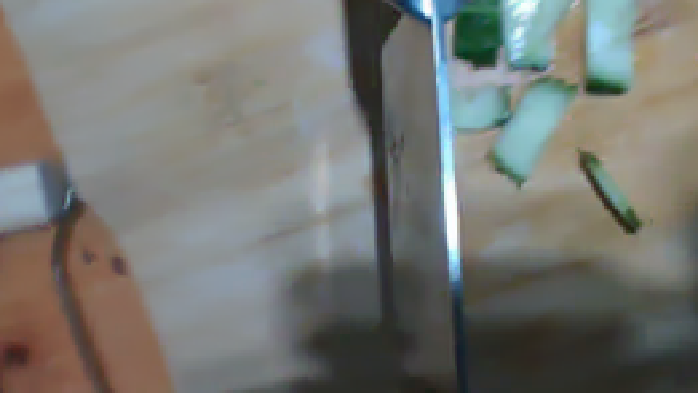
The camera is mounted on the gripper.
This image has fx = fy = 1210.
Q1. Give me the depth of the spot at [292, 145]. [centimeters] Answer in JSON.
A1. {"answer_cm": 37.0}

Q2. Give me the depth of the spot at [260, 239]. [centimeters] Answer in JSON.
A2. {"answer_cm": 37.4}

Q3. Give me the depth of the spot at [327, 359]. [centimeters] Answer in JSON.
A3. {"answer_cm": 37.8}

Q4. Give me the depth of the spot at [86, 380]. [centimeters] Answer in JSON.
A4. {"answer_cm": 39.5}

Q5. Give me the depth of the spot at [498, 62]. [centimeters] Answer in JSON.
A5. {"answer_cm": 36.6}

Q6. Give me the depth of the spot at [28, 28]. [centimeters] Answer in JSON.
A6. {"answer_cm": 36.8}

